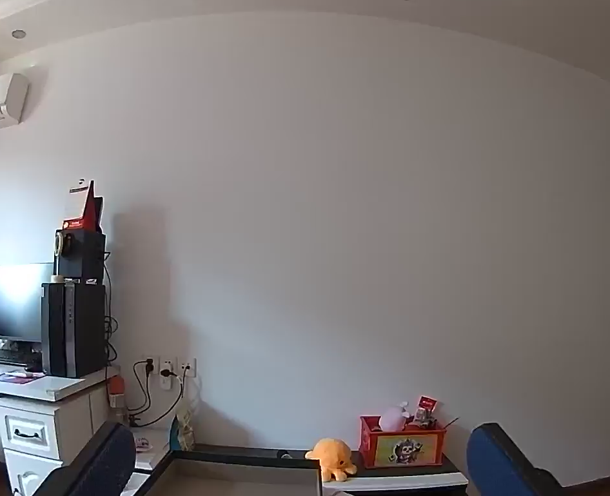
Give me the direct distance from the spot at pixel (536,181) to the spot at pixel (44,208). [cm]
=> 256.3 cm.
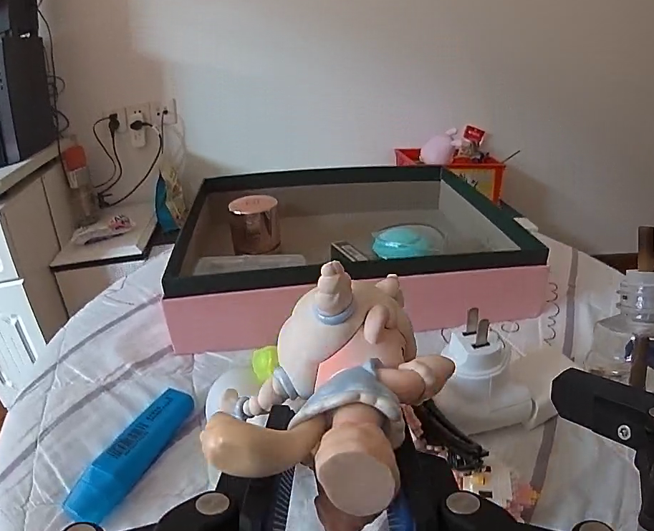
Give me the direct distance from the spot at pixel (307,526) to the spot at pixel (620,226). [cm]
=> 223.3 cm.
